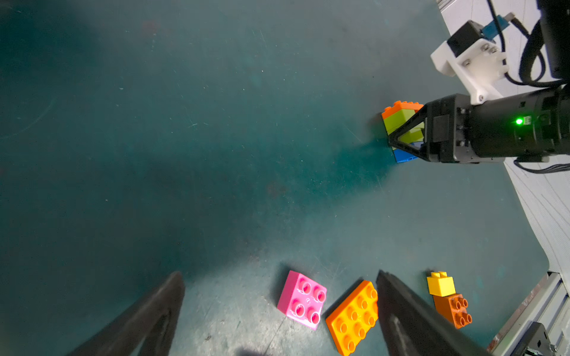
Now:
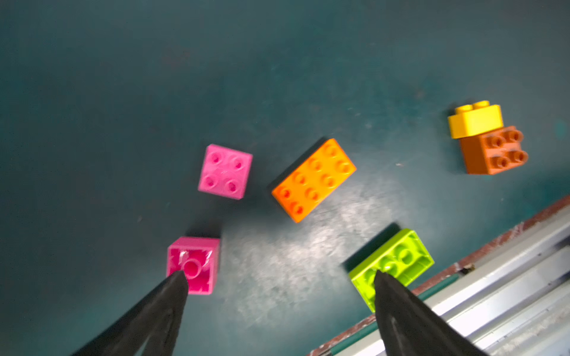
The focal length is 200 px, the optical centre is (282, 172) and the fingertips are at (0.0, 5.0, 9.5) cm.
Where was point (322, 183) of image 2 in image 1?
[366, 321]
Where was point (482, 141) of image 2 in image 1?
[449, 302]
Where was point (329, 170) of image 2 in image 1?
[370, 310]
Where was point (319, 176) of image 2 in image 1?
[364, 314]
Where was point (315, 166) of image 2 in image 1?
[362, 305]
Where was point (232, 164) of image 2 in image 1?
[315, 296]
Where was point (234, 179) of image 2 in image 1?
[316, 312]
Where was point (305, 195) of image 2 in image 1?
[355, 331]
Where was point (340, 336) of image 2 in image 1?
out of view
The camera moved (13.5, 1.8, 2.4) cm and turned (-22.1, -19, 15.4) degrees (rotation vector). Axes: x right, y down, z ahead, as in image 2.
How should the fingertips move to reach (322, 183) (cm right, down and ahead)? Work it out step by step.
Same point in image 1: (366, 321)
Lens distortion: small
With the camera's turn undone = (366, 321) rotated by (22.1, 19, -15.4) degrees = (466, 209)
Shift in x = 466 - 322 = 144 px
Pixels from centre = 466 - 282 = 184 px
Depth = (focal length * move right - pixels from centre * move ahead) / shift = (200 * 13.5 - 184 * 2.4) / 144 = (2700 - 441.6) / 144 = 2258.4 / 144 = 15.7 cm
Right of the camera = (x - centre x) * depth / focal length = (322 - 282) * 15.7 / 200 = 3.1 cm
Down from the camera = (y - centre y) * depth / focal length = (183 - 172) * 15.7 / 200 = 0.9 cm
From the fingertips = (right, down, depth) - fingertips = (3.1, 0.9, 15.7) - (0.0, 5.0, 9.5) = (3.1, -4.1, 6.2) cm
Between the fingers? no
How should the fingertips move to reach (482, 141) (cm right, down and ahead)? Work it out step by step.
Same point in image 1: (449, 302)
Lens distortion: small
With the camera's turn undone = (449, 302) rotated by (22.1, 19, -15.4) degrees = (598, 175)
Shift in x = 598 - 482 = 116 px
Pixels from centre = 598 - 282 = 316 px
Depth = (focal length * move right - pixels from centre * move ahead) / shift = (200 * 13.5 - 316 * 2.4) / 116 = (2700 - 758.4) / 116 = 1941.6 / 116 = 16.7 cm
Right of the camera: about 16.9 cm
Down from the camera: about -2.5 cm
From the fingertips = (right, down, depth) - fingertips = (16.9, -2.5, 16.7) - (0.0, 5.0, 9.5) = (16.9, -7.5, 7.2) cm
Between the fingers? no
